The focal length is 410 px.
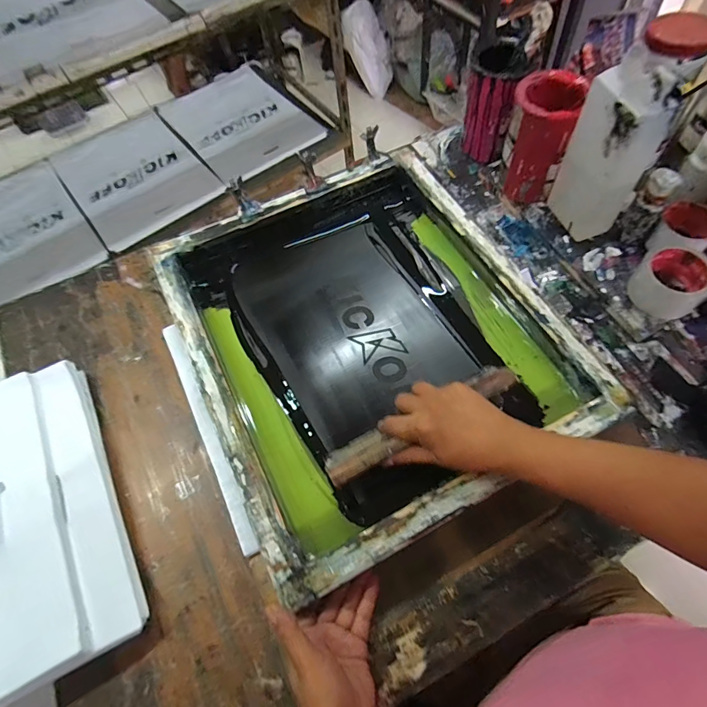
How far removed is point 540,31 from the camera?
625 mm

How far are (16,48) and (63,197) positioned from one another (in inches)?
16.54

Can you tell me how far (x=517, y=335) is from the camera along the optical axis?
0.556 meters

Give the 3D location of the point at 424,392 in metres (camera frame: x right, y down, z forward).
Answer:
(0.082, 0.046, 0.447)

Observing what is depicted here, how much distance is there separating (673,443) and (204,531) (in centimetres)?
59.7

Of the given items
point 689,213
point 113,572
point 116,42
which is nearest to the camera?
point 113,572

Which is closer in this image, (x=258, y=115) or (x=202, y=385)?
(x=202, y=385)

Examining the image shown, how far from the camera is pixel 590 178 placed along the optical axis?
54.8 centimetres

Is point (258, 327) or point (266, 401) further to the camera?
point (258, 327)

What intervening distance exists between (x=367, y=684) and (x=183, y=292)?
54.3 cm

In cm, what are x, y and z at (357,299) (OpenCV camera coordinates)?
(1.0, -7.9, 63.5)

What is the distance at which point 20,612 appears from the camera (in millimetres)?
430

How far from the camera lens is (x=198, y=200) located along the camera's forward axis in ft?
4.411

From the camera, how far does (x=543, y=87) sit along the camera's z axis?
0.582 metres

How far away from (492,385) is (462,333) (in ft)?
0.489

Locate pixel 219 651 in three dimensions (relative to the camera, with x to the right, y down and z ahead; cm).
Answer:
(-14.2, 32.4, 43.1)

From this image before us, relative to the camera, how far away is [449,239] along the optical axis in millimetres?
660

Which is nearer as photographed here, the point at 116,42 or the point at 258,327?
the point at 258,327

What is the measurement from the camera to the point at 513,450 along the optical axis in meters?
0.376

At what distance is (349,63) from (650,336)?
2361 millimetres

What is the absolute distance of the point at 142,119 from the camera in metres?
1.557

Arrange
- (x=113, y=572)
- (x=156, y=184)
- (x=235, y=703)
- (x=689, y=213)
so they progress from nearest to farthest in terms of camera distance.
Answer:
(x=235, y=703) < (x=113, y=572) < (x=689, y=213) < (x=156, y=184)

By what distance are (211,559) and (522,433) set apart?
38.5 centimetres
